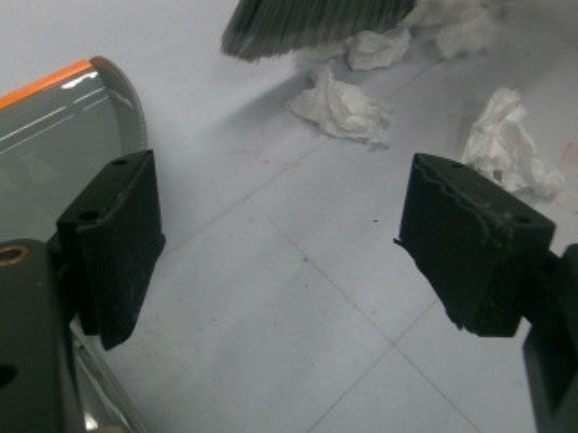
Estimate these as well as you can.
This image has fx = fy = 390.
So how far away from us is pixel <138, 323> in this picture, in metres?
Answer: 0.16 m.
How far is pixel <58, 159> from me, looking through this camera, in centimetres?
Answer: 19 cm.
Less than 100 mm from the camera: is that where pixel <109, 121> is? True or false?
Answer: False.
